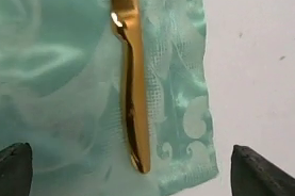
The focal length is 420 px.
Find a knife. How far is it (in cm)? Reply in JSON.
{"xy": [126, 29], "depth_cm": 25.7}
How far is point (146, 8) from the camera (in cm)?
26.1
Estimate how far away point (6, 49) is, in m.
0.225
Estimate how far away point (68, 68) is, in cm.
24.6
